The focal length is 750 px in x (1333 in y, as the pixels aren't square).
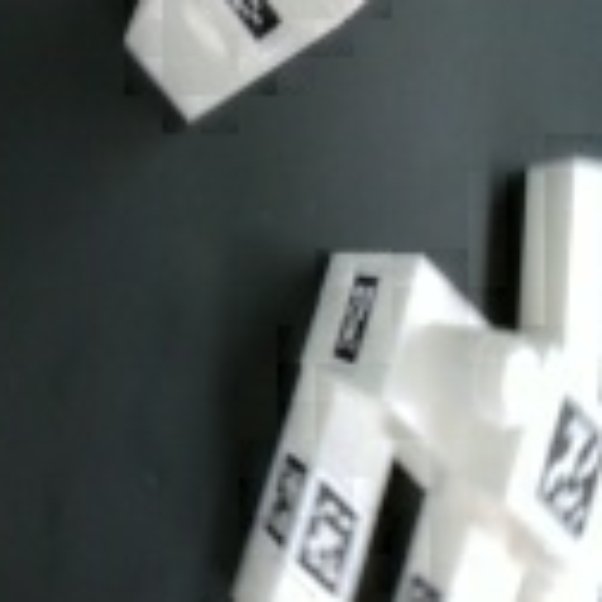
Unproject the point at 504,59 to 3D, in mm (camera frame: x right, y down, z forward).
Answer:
(89, -60, 344)

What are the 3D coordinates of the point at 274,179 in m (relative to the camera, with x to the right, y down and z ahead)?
(-0.011, -0.028, 0.306)

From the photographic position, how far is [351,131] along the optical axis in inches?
12.53

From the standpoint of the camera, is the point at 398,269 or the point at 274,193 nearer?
the point at 398,269

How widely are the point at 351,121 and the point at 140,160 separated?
0.291 ft

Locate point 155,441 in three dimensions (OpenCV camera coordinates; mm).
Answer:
(-57, 31, 291)

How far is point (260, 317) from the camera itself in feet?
1.002

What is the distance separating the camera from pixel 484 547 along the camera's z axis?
0.312m

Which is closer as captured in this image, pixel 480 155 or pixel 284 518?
pixel 284 518

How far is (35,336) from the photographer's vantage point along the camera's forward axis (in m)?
0.273

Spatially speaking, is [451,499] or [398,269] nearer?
[398,269]

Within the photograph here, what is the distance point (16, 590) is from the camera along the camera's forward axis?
273mm

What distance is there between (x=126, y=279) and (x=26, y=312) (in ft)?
0.123

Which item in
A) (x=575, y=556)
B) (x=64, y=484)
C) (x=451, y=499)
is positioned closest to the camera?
(x=575, y=556)

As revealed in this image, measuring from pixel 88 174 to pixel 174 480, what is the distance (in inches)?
2.93

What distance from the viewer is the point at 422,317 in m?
0.253

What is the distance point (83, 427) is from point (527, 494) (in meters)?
0.158

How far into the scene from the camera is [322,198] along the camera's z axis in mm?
314

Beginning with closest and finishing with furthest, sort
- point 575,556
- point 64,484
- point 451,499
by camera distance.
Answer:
point 575,556, point 64,484, point 451,499

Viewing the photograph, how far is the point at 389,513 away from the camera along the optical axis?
1.079 ft

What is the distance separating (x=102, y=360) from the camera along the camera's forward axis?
0.282 meters

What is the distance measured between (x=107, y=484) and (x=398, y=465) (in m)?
0.126

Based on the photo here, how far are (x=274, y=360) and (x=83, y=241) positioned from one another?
0.081m
